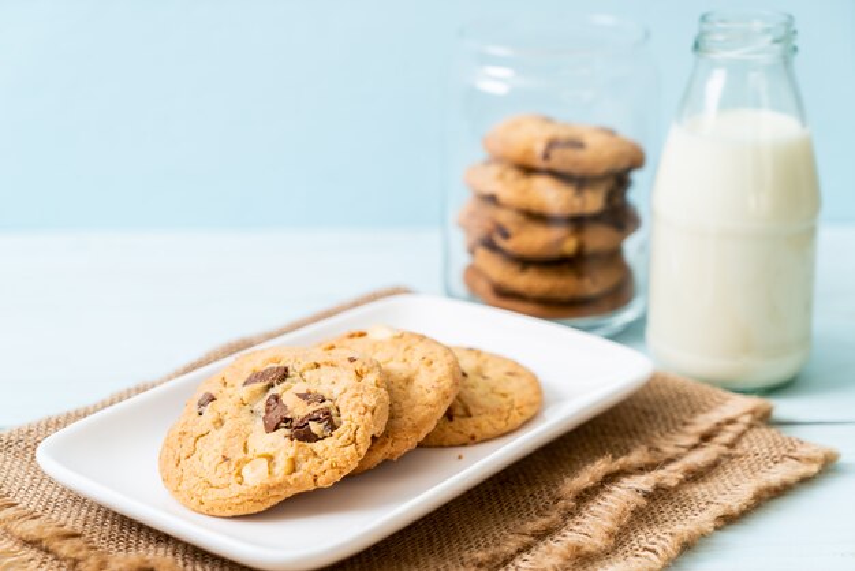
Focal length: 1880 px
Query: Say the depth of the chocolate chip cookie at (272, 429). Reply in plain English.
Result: The camera's distance to the chocolate chip cookie at (272, 429) comes out to 56.4 cm.
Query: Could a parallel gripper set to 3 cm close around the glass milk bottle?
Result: no
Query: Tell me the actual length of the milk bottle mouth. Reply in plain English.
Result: The real-world length of the milk bottle mouth comes to approximately 3.4 cm.
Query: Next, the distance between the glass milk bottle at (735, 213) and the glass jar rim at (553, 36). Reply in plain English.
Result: The distance separating the glass milk bottle at (735, 213) and the glass jar rim at (553, 36) is roughly 15.6 cm.
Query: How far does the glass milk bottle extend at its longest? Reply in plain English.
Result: The actual length of the glass milk bottle is close to 13.3 cm.
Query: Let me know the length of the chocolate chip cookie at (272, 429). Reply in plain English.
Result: The maximum extent of the chocolate chip cookie at (272, 429) is roughly 7.3 cm.
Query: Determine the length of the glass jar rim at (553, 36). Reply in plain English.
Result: The length of the glass jar rim at (553, 36) is about 7.9 cm.
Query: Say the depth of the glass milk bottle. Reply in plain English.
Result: The range from the camera to the glass milk bottle is 66.5 cm.
